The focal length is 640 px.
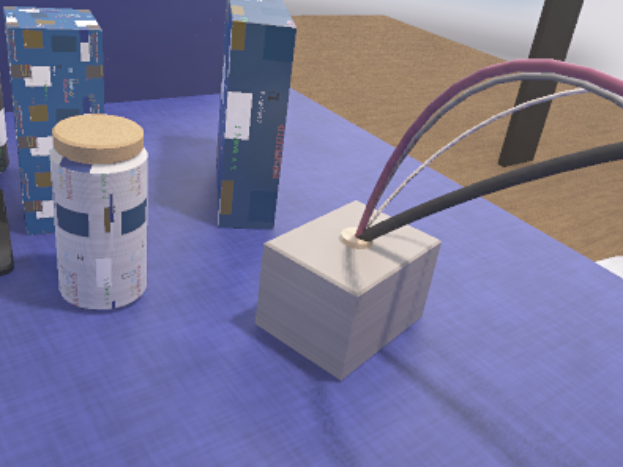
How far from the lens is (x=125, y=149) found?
18.36 inches

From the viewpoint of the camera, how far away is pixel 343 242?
51.0 cm

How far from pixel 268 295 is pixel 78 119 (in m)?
0.200

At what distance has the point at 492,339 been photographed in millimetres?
562

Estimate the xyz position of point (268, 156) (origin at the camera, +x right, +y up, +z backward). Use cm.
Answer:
(-4.2, 7.6, -63.4)

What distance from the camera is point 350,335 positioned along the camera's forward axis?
0.470 metres

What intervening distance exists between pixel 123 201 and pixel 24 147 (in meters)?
0.150

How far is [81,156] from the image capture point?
1.500ft

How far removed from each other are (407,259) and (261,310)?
4.96 inches

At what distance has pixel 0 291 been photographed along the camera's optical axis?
535mm

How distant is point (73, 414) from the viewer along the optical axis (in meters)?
0.434

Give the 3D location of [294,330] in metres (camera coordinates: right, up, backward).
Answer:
(-0.014, -0.076, -0.507)

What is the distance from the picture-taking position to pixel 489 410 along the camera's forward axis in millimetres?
485

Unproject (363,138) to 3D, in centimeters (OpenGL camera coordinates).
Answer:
(7.7, 14.1, -94.7)

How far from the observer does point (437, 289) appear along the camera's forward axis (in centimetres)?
62.0
